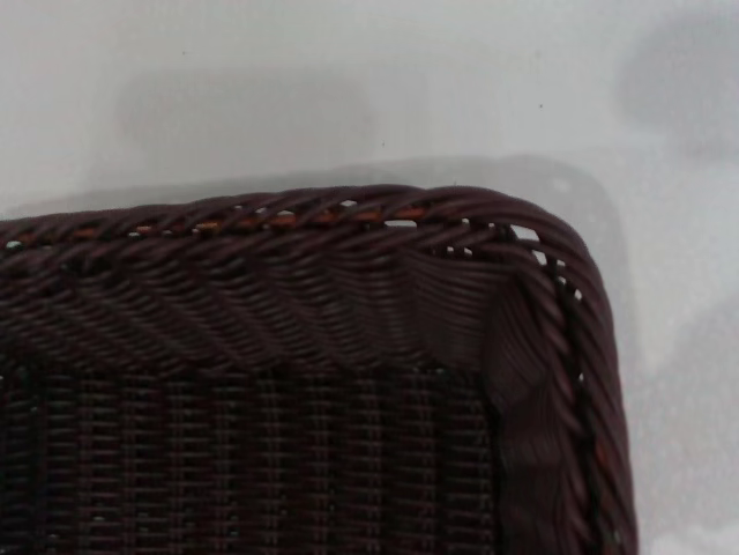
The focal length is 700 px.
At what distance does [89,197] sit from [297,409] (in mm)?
134

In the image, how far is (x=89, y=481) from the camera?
29.3 cm

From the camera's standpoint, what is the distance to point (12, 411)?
0.977 ft

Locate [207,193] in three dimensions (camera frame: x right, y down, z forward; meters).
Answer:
(-0.074, -0.037, 0.304)

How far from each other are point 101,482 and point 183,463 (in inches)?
1.40

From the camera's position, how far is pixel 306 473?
0.926 ft

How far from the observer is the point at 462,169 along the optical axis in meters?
0.286

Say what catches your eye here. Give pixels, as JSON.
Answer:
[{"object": "basket", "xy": [346, 289]}]

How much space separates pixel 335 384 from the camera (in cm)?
28.5

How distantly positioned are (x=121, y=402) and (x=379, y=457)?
0.364ft

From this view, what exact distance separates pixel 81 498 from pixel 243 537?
0.071m

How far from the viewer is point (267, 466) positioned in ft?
0.934

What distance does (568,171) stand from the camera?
0.284 metres

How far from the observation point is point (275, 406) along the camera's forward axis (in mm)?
288

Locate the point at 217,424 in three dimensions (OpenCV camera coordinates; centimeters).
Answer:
(-6.6, 6.0, 29.0)
